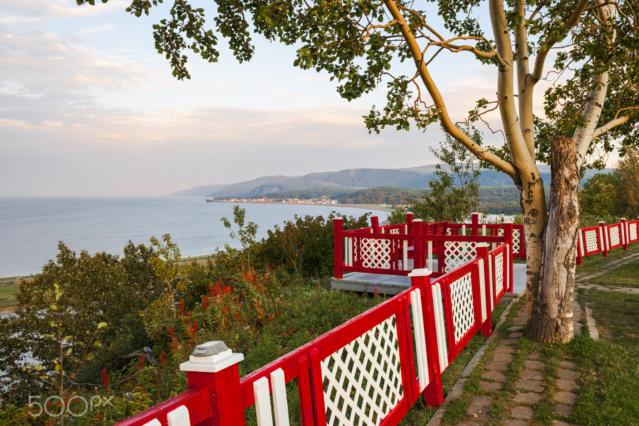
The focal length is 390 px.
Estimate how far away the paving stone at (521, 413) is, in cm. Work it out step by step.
Edges: (511, 413), (532, 413)
True size: about 17.8 cm
Apparent size = 532 - 511 = 21 px
Depth = focal length * true size / apparent size = 390 * 17.8 / 21 = 330.6 cm
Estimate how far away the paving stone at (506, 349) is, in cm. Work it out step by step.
Edges: (494, 349), (515, 350)
True size: about 26.1 cm
Apparent size = sqrt((515 - 494)^2 + (350 - 349)^2) = 21 px
Depth = focal length * true size / apparent size = 390 * 26.1 / 21 = 484.7 cm
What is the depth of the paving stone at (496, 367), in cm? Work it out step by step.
Edges: (485, 366), (507, 367)
True size: about 24.9 cm
Apparent size = sqrt((507 - 485)^2 + (367 - 366)^2) = 22 px
Depth = focal length * true size / apparent size = 390 * 24.9 / 22 = 441.4 cm
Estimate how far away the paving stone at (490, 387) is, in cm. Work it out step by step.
Edges: (479, 385), (501, 387)
True size: about 22.3 cm
Apparent size = sqrt((501 - 479)^2 + (387 - 385)^2) = 22 px
Depth = focal length * true size / apparent size = 390 * 22.3 / 22 = 395.3 cm
